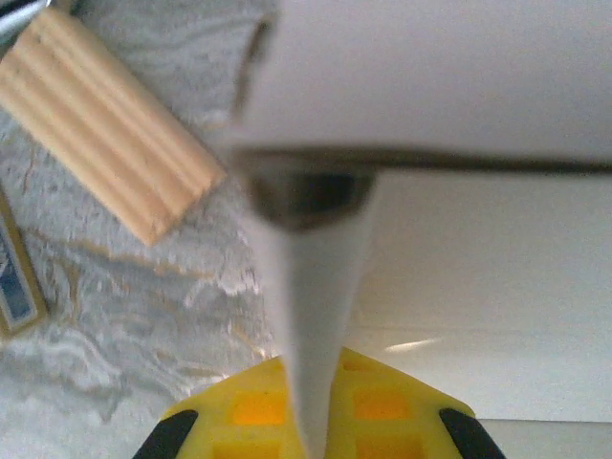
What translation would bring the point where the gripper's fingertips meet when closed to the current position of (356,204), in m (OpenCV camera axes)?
(0.012, -0.042, 0.015)

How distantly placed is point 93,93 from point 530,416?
0.167 m

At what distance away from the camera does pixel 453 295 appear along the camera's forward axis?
0.118 meters

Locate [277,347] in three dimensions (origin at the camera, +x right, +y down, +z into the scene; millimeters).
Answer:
(-11, 39, 126)

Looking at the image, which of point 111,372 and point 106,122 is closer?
point 106,122

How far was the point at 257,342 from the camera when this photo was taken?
4.96 inches

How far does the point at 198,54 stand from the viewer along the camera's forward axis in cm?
10.7

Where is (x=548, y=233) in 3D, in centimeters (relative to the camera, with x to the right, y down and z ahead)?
(7.1, 0.1, 11.1)

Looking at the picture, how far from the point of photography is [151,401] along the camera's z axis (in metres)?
0.134

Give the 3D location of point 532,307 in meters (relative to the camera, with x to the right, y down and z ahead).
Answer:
(0.070, 0.024, 0.117)

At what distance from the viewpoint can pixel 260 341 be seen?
12.6cm

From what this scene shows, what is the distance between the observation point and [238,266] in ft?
0.395

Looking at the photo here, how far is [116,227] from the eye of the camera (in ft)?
0.394

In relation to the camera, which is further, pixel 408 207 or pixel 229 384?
pixel 408 207

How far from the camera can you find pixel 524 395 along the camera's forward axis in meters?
0.124

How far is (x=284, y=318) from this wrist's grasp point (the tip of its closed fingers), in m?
0.030

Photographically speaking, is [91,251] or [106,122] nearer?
[106,122]

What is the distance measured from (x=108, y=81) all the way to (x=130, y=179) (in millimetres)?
25

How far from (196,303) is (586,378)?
0.427 ft

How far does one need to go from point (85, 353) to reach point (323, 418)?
0.109 m

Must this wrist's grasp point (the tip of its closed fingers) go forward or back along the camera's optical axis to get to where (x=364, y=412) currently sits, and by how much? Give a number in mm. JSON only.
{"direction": "back", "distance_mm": 23}

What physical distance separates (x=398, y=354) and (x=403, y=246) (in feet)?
0.122

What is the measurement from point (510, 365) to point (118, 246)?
0.440ft

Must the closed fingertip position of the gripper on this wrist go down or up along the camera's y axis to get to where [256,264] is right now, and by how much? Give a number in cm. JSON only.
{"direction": "up", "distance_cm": 2.4}

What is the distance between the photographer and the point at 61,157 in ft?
0.332

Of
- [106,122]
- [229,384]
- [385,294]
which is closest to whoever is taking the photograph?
[229,384]

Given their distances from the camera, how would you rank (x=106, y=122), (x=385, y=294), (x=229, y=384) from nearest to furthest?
(x=229, y=384)
(x=106, y=122)
(x=385, y=294)
